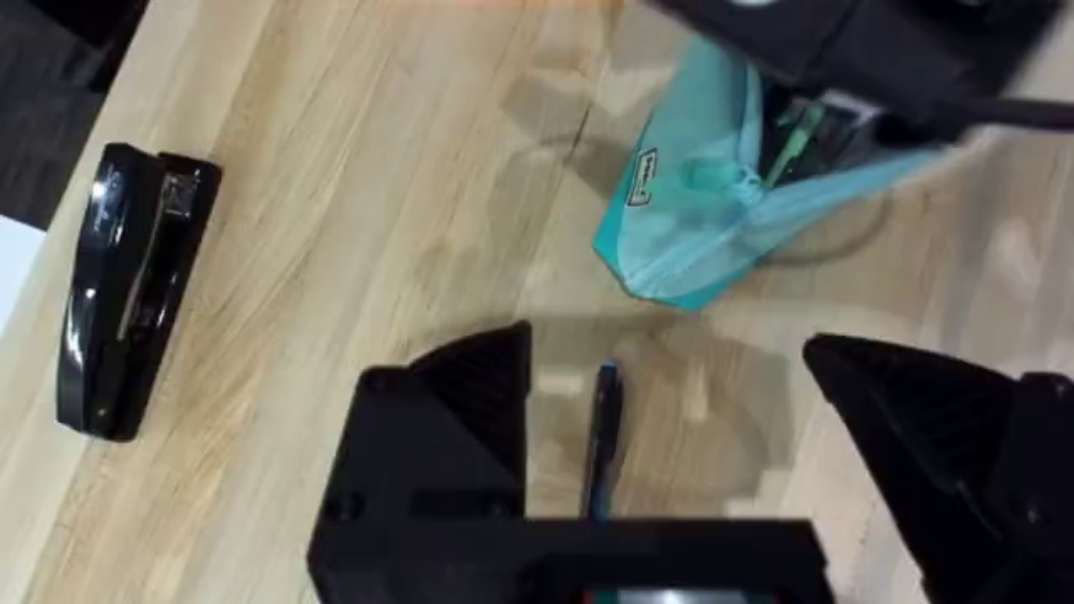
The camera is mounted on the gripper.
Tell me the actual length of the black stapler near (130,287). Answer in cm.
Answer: 17.1
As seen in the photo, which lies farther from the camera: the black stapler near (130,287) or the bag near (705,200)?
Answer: black stapler
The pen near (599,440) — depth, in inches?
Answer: 14.1
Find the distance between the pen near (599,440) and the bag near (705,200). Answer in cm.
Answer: 15.2
